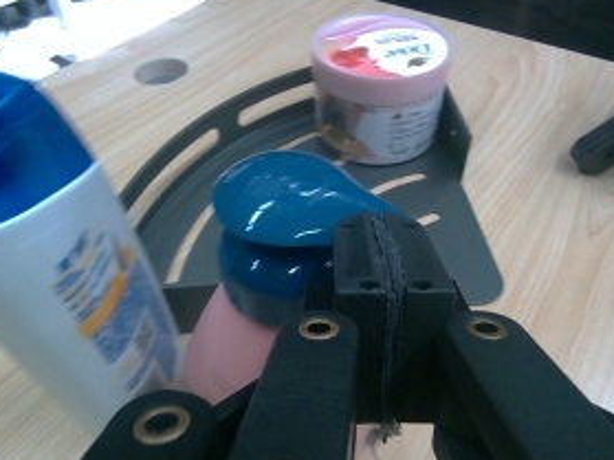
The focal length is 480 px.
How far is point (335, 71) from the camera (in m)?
0.303
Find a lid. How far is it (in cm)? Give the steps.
Location: (379, 56)
Opposite edges: (313, 60), (447, 60)
Span in the image = 447 - 313 = 134 px
Actual span: about 8.7 cm
Depth = focal length * actual span / span in the image = 480 * 8.7 / 134 = 31.2 cm
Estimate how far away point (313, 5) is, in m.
0.547
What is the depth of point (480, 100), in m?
0.409
